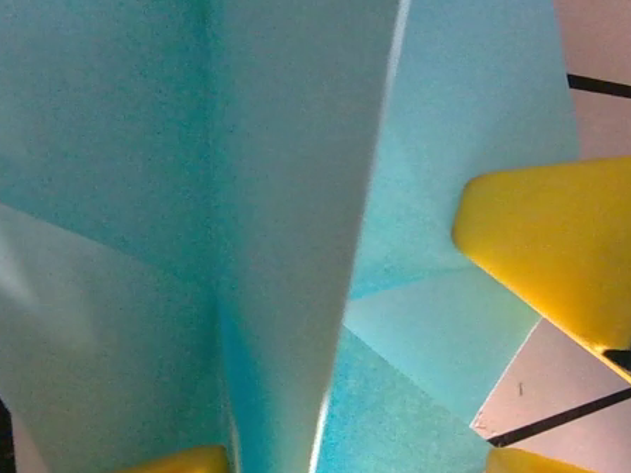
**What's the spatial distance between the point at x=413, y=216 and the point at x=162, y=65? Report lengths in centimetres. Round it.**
6 cm.

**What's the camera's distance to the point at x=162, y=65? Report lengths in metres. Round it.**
0.10 m.

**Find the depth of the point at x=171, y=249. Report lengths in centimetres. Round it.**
10 cm.

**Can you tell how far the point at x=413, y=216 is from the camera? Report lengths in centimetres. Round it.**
13 cm.

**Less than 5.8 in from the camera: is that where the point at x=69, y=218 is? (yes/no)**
Yes.

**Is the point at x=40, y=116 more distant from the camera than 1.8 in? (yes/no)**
Yes.

